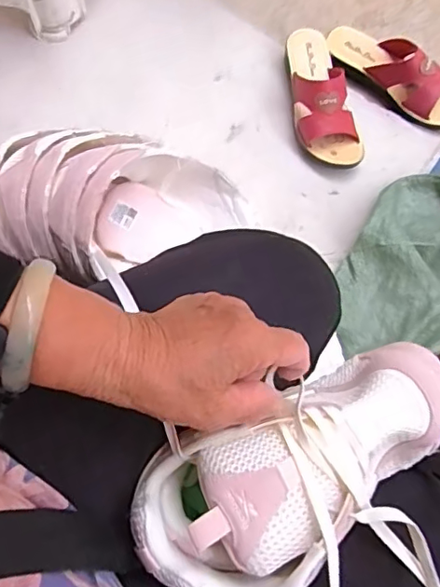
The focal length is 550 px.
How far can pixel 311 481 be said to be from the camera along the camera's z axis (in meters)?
0.33

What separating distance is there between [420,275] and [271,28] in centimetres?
46.0

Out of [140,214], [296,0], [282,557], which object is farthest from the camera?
[296,0]

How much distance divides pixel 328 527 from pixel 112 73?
28.92 inches

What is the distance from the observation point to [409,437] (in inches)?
14.40

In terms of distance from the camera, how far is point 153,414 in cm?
28.1

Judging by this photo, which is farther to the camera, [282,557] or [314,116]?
[314,116]

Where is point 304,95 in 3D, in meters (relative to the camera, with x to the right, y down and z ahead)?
(0.118, -0.279, 0.768)

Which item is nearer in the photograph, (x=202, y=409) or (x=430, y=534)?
(x=202, y=409)

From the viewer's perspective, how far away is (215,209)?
1.844 feet

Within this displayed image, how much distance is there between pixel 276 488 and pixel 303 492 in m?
0.02

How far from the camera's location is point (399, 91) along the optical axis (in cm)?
80.8

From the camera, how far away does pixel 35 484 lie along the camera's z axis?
31.7 centimetres

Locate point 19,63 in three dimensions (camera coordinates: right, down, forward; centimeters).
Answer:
(-31.6, -36.2, 84.1)

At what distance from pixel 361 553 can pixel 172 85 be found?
68.9 centimetres

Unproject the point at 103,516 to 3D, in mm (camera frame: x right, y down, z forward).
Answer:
(-73, 140, 347)

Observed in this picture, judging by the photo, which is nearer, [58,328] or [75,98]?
[58,328]

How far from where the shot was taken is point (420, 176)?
0.80 meters

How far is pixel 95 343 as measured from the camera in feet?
0.86

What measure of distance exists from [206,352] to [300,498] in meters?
0.12

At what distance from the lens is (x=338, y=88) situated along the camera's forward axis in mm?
760

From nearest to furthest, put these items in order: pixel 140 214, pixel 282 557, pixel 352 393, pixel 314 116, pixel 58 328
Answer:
pixel 58 328, pixel 282 557, pixel 352 393, pixel 140 214, pixel 314 116

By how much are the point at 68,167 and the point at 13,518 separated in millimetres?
330
